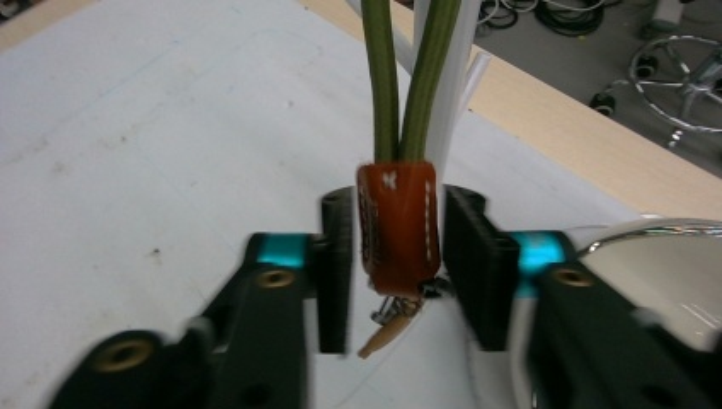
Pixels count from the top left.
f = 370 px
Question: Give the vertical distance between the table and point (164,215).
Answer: 0.0 cm.

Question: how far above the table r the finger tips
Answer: 13.3 cm.

